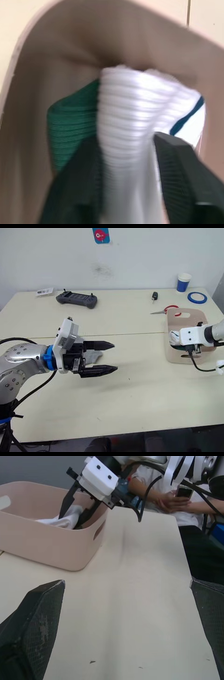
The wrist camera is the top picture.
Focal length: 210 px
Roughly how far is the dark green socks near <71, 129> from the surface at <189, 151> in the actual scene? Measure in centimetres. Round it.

They're about 5 centimetres apart.

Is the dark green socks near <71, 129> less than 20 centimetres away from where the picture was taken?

yes

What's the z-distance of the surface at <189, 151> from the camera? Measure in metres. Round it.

Close to 0.07 metres.

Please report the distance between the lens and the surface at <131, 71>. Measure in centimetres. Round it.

8 centimetres.

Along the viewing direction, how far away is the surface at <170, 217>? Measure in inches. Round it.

Estimated at 3 inches.

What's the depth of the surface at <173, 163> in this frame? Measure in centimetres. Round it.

Its depth is about 7 centimetres.

